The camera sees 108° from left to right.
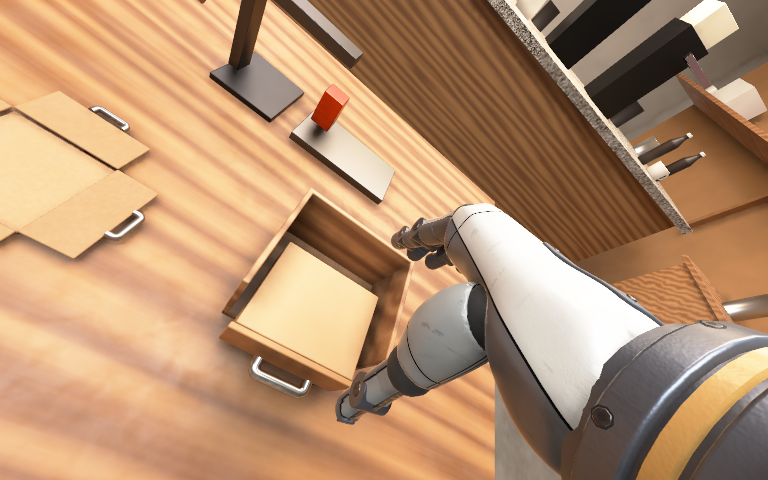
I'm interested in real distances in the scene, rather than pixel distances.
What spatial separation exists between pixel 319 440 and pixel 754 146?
3655mm

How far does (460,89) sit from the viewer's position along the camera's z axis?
1665 mm

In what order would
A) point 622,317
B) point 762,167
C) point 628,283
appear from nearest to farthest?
point 622,317
point 628,283
point 762,167

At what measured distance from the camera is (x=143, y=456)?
259 mm

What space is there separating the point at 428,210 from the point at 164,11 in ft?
2.098

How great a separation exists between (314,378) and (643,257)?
3.324m

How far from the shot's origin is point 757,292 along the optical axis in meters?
1.874

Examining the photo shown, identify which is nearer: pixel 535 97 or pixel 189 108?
pixel 189 108

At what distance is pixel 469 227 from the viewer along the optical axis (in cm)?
11.9

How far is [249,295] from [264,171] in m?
0.221

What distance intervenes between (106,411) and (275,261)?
20.3 cm

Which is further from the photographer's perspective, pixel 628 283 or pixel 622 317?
pixel 628 283

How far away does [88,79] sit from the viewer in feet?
1.235

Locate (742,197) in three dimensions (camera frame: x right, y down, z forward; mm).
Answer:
(2858, -339, 2234)

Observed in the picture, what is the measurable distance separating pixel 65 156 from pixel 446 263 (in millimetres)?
442

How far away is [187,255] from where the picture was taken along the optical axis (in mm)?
352

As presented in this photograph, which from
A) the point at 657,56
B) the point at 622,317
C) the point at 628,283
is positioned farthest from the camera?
the point at 628,283

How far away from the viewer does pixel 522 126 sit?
5.645 ft

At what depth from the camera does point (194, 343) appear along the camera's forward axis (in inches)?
12.48

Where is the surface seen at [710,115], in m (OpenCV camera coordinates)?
(3.206, -1.223, 2.752)

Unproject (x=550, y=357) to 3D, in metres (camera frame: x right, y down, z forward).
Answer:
(0.039, 0.028, 0.066)

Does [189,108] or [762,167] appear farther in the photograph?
[762,167]

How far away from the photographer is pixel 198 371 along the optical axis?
1.011 ft
